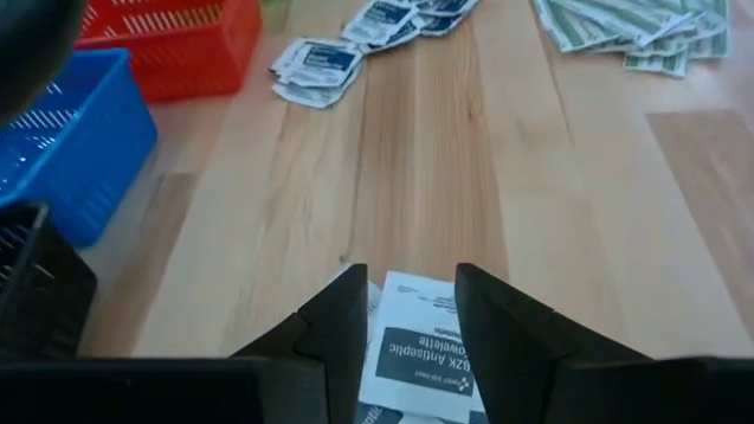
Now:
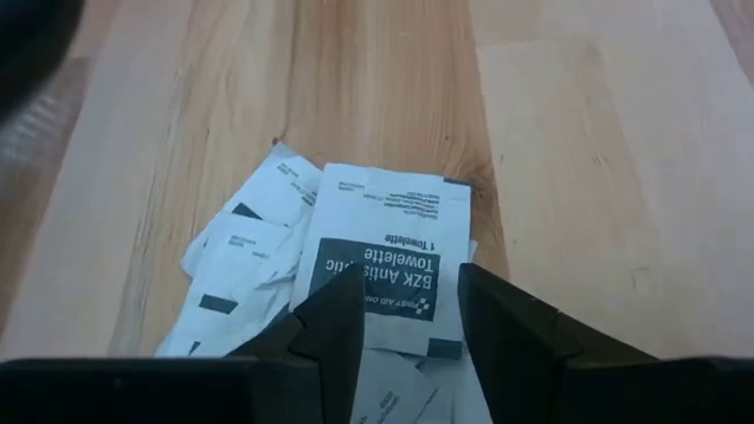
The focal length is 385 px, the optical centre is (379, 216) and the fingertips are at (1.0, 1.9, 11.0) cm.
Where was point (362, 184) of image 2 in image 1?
[416, 288]
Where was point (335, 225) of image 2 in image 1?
[396, 319]
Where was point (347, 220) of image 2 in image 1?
[405, 315]
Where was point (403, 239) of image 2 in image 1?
[447, 332]
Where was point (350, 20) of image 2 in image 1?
[402, 160]
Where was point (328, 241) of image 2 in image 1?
[391, 329]
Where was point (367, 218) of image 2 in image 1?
[420, 314]
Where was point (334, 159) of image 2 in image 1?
[393, 269]
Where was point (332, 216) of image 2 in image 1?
[394, 312]
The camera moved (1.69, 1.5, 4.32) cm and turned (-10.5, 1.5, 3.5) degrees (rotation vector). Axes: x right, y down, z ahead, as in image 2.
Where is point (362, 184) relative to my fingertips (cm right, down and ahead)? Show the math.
In image 1: (416, 288)
Lens distortion: small
Without the rotation = (416, 288) rotated by (10.5, -1.5, -3.5) degrees = (407, 215)
Shift in x = 407 - 362 = 45 px
Pixels from centre = 407 - 379 = 28 px
Depth = (focal length × move right - pixels from centre × move ahead) / shift = (385 × 1.69 - 28 × 4.32) / 45 = (650.65 - 120.96) / 45 = 529.69 / 45 = 11.8 cm
Right of the camera = (x - centre x) × depth / focal length = (362 - 379) × 11.8 / 385 = -0.5 cm
Down from the camera = (y - centre y) × depth / focal length = (184 - 216) × 11.8 / 385 = -1.0 cm
Offset = (right, down, depth) - fingertips = (-0.5, -1.0, 11.8) - (1.0, 1.9, 11.0) = (-1.5, -2.9, 0.8) cm
If I closed now, would that point be between the fingertips? no
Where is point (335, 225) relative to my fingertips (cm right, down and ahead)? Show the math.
In image 1: (396, 319)
Lens distortion: small
Without the rotation = (396, 319) rotated by (10.5, -1.5, -3.5) degrees = (389, 245)
Shift in x = 389 - 335 = 54 px
Pixels from centre = 389 - 379 = 10 px
Depth = (focal length × move right - pixels from centre × move ahead) / shift = (385 × 1.69 - 10 × 4.32) / 54 = (650.65 - 43.2) / 54 = 607.45 / 54 = 11.2 cm
Right of the camera = (x - centre x) × depth / focal length = (335 - 379) × 11.2 / 385 = -1.3 cm
Down from the camera = (y - centre y) × depth / focal length = (225 - 216) × 11.2 / 385 = 0.3 cm
Offset = (right, down, depth) - fingertips = (-1.3, 0.3, 11.2) - (1.0, 1.9, 11.0) = (-2.3, -1.6, 0.2) cm
If I closed now, would that point be between the fingertips? maybe
